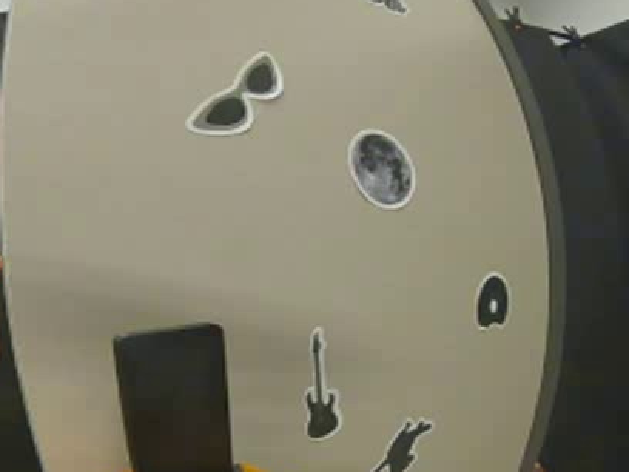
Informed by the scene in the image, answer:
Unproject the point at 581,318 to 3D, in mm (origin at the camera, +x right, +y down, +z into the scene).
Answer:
(664, 196, 1054)

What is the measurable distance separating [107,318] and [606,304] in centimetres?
125.2

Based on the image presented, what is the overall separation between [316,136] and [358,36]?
0.250 ft

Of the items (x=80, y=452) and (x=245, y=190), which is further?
(x=245, y=190)

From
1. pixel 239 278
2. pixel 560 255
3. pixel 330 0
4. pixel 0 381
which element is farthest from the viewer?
pixel 0 381

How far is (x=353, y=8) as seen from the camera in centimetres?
22.9

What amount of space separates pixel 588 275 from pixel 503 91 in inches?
36.22

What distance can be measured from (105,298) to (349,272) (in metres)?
0.098

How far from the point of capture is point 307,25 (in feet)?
0.673

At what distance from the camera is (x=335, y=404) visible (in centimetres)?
18.3

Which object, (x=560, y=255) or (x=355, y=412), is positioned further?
(x=560, y=255)

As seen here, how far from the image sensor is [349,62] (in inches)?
8.50

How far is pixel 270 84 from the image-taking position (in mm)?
185

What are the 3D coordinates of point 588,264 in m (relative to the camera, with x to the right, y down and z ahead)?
(0.682, 0.055, 1.075)

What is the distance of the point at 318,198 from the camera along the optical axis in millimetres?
190

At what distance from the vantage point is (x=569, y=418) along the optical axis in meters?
1.024

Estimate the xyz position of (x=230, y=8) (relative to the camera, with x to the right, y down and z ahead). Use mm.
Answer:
(-28, -107, 181)

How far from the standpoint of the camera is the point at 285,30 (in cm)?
19.7

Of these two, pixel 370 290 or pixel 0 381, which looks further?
pixel 0 381

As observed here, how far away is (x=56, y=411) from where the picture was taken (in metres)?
0.113

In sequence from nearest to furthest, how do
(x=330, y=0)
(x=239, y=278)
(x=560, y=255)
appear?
(x=239, y=278), (x=330, y=0), (x=560, y=255)

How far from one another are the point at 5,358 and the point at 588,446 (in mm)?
1374

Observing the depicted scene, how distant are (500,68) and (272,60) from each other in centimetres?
25.5
